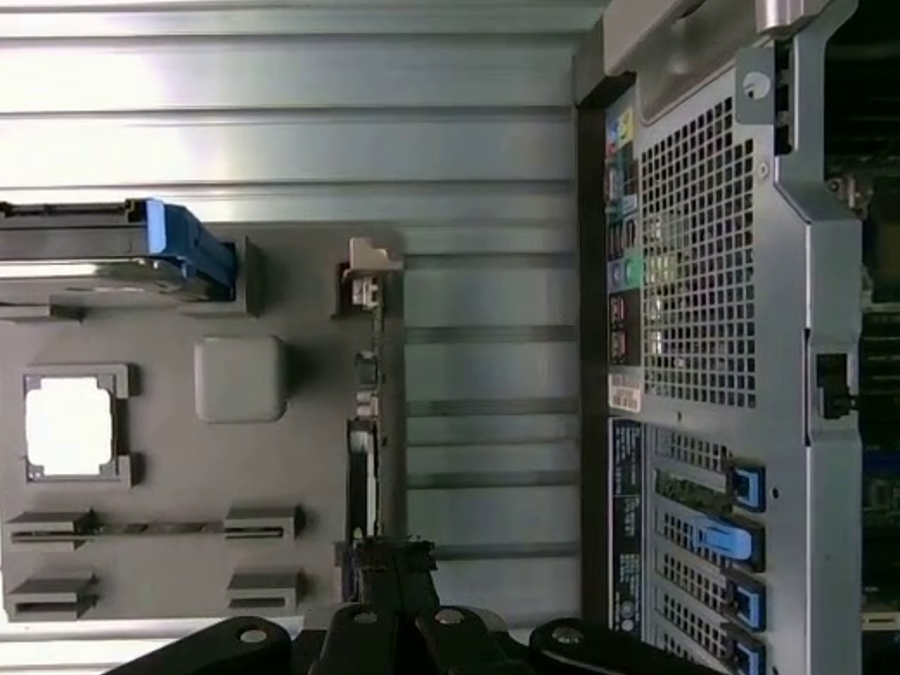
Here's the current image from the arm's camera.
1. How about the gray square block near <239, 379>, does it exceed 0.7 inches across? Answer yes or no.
yes
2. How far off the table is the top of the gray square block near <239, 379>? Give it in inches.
5.8
